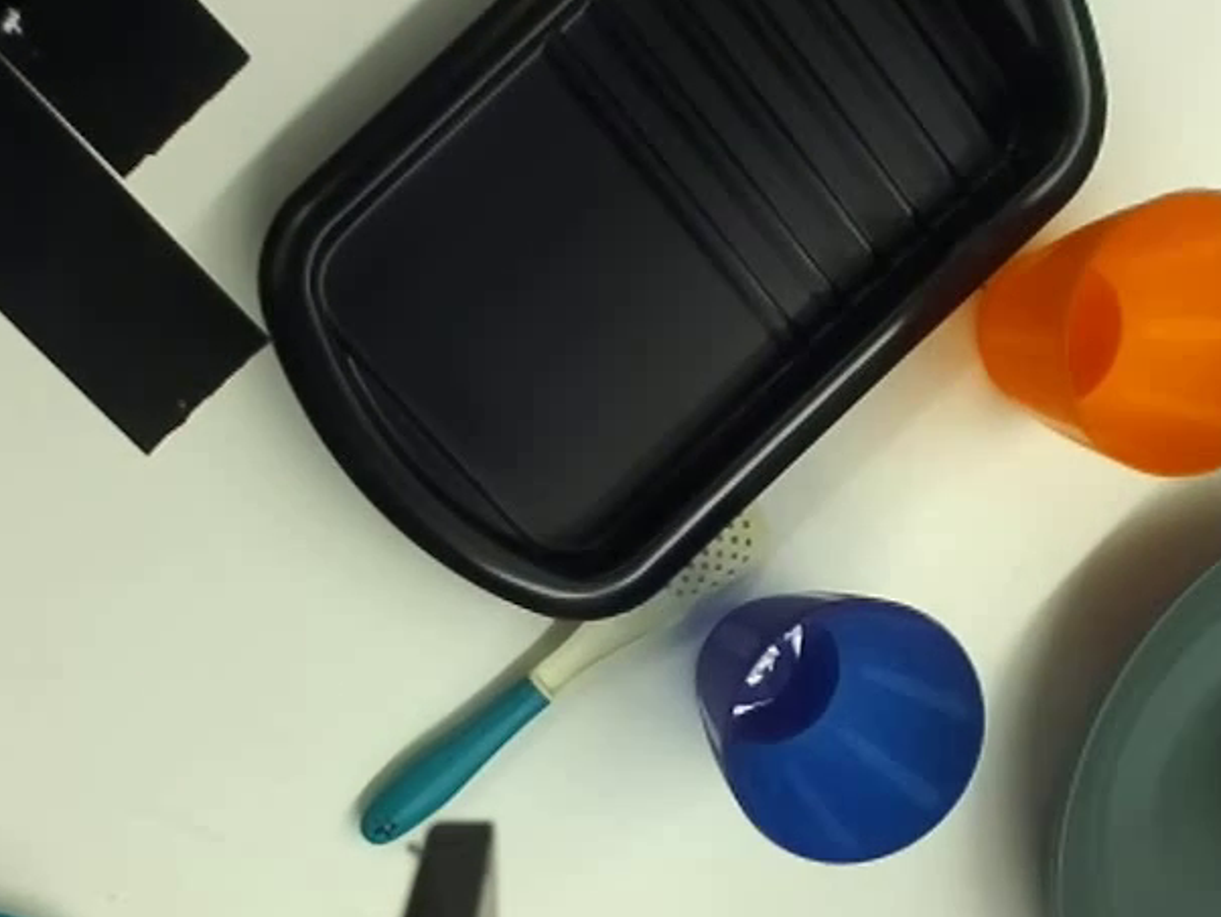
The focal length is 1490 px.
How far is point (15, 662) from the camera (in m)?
0.450
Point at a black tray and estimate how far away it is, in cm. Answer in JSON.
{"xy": [721, 159], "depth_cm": 45.9}
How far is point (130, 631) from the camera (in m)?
0.456
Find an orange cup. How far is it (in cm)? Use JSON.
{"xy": [1153, 317], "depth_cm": 48.9}
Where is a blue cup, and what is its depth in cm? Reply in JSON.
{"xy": [836, 682], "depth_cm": 50.2}
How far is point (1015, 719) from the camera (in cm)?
53.3
